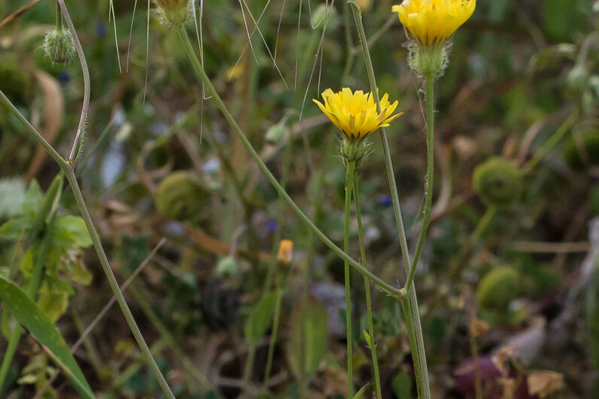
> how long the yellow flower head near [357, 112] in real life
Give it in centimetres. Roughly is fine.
2 centimeters.
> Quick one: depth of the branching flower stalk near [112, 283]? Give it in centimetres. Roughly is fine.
42 centimeters.
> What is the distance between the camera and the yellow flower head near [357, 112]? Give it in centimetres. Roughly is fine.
41 centimeters.
